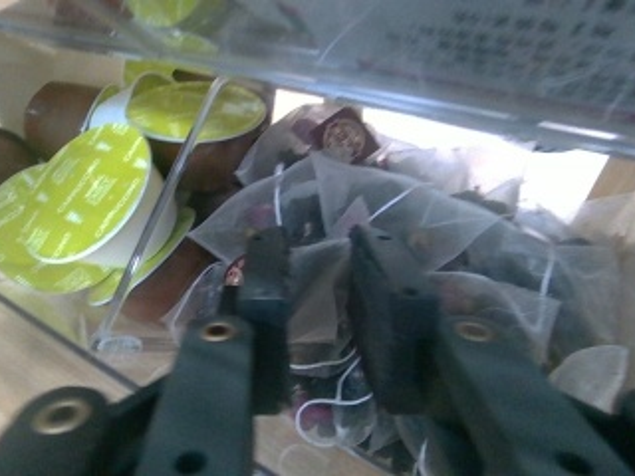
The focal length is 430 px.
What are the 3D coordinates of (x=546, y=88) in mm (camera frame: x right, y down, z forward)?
(37, -24, 72)

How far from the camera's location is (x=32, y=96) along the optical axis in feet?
0.627

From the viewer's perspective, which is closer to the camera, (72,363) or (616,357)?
(616,357)

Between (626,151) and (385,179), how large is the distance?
0.066 meters

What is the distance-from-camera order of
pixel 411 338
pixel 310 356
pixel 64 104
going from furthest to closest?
pixel 64 104, pixel 310 356, pixel 411 338

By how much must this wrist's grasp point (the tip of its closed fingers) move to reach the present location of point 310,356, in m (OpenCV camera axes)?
(-0.002, 0.026, 0.007)

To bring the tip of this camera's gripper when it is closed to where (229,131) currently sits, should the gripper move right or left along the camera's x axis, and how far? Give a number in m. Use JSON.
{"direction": "left", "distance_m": 0.032}

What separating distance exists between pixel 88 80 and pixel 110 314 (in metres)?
0.128

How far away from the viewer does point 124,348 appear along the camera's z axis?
127 millimetres

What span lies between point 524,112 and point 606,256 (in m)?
0.081

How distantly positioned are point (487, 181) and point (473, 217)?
0.91 inches

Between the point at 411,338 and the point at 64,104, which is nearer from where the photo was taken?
the point at 411,338

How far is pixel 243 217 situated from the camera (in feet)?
0.480

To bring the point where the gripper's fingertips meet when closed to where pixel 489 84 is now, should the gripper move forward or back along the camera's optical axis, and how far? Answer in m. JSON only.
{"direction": "back", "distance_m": 0.037}

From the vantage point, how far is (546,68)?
6.8 cm

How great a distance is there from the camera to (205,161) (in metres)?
0.150

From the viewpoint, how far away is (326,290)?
0.103 m

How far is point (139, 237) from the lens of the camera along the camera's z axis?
0.133 meters

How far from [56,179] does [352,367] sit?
11.8 centimetres

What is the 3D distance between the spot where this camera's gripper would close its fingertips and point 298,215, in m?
0.036

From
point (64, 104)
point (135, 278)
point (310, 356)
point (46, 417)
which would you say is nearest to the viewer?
point (46, 417)

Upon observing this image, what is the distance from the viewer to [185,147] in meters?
0.129

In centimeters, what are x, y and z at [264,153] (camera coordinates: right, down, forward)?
(-1.9, -3.0, 15.5)

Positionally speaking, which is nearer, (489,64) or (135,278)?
(489,64)

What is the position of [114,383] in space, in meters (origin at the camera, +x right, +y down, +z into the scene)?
(-0.094, 0.067, 0.191)

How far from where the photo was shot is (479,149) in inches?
6.04
